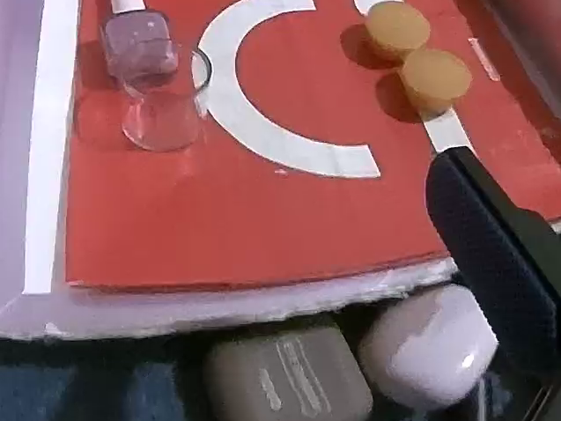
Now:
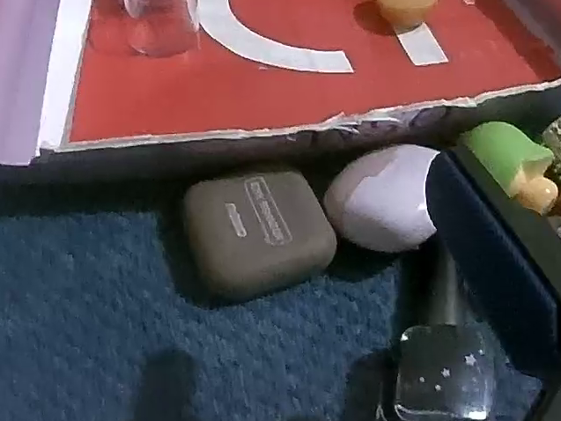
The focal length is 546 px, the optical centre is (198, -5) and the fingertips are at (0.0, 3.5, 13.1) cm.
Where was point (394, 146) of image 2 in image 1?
[435, 291]
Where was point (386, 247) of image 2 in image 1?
[423, 407]
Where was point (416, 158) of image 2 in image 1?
[457, 307]
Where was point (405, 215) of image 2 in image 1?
[446, 379]
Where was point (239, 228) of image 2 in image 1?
[273, 400]
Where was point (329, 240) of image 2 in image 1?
[367, 402]
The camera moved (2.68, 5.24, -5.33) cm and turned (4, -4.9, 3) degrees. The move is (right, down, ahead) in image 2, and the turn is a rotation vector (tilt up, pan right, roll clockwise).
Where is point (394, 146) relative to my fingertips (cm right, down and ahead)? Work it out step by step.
Same point in image 1: (435, 291)
Lens distortion: too large to triangulate
Depth by eye: about 19.9 cm
Right of the camera: about 7.7 cm
Down from the camera: about 6.0 cm
Offset = (right, down, depth) - fingertips = (7.7, 6.0, 19.9) - (0.0, 3.5, 13.1) = (7.7, 2.5, 6.8) cm
If I closed now, would that point be between the fingertips? no
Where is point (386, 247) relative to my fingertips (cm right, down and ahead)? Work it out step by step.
Same point in image 1: (423, 407)
Lens distortion: too large to triangulate
Depth by eye: about 16.5 cm
Right of the camera: about 6.4 cm
Down from the camera: about 8.6 cm
Offset = (right, down, depth) - fingertips = (6.4, 8.6, 16.5) - (0.0, 3.5, 13.1) = (6.4, 5.1, 3.4) cm
If I closed now, would that point be between the fingertips? no
